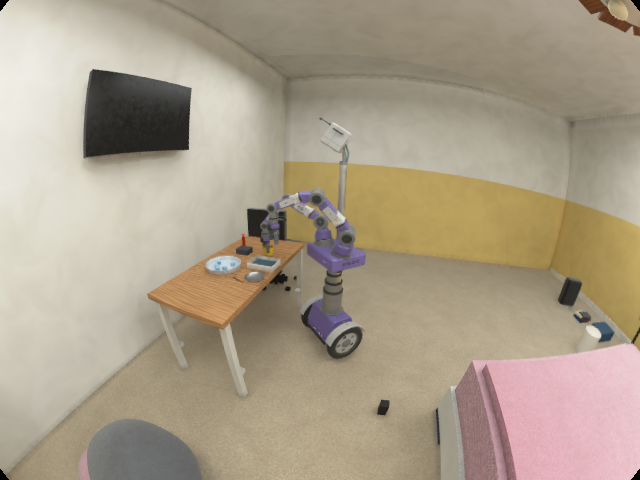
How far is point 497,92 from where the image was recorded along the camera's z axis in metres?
2.759

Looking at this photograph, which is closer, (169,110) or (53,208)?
(53,208)

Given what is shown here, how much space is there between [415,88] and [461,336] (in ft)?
12.610

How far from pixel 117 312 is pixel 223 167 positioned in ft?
6.559

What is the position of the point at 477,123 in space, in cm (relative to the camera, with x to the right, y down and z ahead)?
(276.2, -204.3, 316.1)

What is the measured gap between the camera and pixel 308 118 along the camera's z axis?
3947 mm

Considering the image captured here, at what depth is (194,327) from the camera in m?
2.060

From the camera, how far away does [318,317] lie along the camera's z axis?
6.366 ft

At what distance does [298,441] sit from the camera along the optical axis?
43.16 inches

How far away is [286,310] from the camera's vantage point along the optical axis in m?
2.498

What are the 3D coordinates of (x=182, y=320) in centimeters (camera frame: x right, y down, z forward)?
(-146.4, 85.7, 213.1)

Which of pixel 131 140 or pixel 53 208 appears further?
pixel 131 140

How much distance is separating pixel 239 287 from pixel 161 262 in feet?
3.408

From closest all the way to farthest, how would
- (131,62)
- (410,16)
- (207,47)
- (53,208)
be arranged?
(53,208), (131,62), (410,16), (207,47)

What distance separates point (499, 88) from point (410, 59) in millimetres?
1714

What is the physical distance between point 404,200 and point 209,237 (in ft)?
10.454

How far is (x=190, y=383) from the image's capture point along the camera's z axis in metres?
1.414

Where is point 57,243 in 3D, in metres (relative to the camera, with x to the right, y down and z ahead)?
(-1.720, 0.023, 0.858)

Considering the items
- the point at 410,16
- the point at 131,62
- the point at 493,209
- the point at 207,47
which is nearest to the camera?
the point at 131,62

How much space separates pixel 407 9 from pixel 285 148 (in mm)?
3251

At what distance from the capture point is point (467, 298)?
106.14 inches

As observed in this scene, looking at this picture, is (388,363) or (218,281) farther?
(388,363)

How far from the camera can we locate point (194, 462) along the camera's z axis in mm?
681
